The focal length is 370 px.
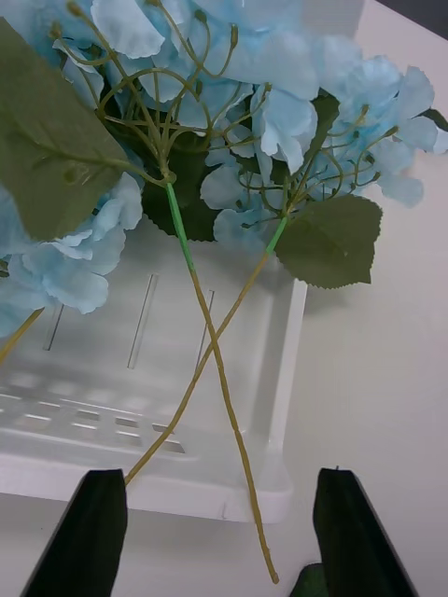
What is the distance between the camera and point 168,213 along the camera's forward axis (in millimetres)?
291

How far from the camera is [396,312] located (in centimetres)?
36.5

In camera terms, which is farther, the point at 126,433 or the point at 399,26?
the point at 399,26

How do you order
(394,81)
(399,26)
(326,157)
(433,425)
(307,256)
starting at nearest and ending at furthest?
(394,81) → (326,157) → (307,256) → (433,425) → (399,26)

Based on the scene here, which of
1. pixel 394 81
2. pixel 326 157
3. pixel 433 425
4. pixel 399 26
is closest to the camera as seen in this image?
pixel 394 81

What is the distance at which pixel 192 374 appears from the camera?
11.28 inches

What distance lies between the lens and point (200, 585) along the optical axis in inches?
10.59

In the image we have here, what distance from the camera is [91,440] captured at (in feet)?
0.659

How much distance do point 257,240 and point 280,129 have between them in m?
0.096

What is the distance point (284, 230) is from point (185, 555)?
0.835 feet

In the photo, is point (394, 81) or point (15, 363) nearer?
point (394, 81)

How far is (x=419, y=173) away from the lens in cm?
40.9

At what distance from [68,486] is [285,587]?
218mm

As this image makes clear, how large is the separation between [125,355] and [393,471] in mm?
264

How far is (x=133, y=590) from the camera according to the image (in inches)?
10.07

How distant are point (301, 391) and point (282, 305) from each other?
0.080 meters

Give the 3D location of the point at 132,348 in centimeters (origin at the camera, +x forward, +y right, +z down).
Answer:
(27.7, -6.8, 3.8)

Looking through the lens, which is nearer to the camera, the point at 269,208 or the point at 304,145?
the point at 304,145

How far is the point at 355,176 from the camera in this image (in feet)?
0.847

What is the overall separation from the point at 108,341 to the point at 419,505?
31.7cm

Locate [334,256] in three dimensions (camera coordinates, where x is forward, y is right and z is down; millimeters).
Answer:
(293, 90, -34)

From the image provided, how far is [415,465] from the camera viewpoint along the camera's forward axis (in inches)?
13.44

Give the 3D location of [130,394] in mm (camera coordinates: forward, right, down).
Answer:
(269, -67, 70)
